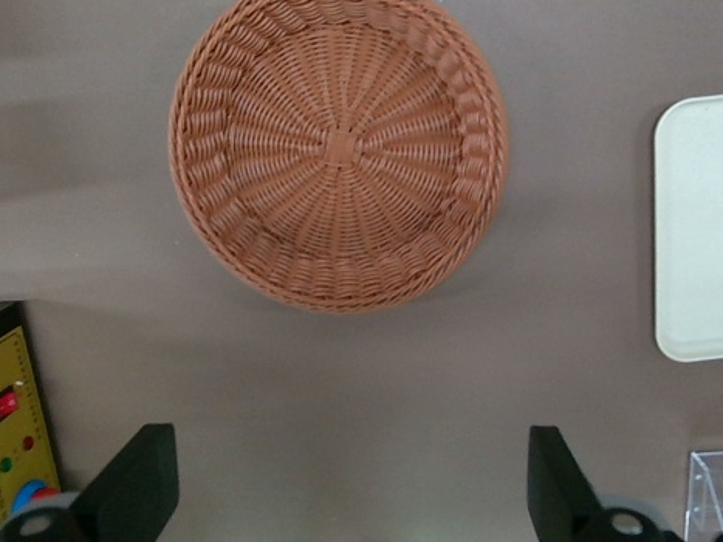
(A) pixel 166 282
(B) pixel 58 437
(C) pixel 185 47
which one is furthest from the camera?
(B) pixel 58 437

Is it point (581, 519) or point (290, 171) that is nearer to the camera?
point (581, 519)

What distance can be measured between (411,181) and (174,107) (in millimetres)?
218

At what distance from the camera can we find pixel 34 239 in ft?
2.05

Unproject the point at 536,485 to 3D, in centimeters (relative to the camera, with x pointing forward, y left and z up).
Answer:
(13.8, -4.0, -4.9)

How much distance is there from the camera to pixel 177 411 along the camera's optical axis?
2.205 feet

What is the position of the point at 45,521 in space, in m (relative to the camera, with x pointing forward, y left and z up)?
(0.112, 0.055, -0.044)

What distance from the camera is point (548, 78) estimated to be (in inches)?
21.05

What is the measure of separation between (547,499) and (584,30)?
1.645 feet

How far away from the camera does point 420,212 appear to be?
1.862 feet

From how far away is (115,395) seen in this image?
2.206ft

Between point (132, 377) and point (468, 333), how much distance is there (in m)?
0.36

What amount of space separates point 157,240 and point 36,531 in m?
0.53

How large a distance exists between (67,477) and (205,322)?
0.843ft

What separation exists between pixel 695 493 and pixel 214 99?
2.145 ft

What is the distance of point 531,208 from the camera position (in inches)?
22.56

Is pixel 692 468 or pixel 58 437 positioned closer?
pixel 692 468

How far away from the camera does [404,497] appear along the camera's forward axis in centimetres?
68.5

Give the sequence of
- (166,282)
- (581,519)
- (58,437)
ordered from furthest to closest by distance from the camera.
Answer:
(58,437) → (166,282) → (581,519)

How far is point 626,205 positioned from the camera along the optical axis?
0.56m

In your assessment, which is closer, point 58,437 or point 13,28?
point 13,28

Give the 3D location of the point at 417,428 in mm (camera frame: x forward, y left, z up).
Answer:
(656, -61, -169)

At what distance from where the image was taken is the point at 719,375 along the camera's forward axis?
610 millimetres
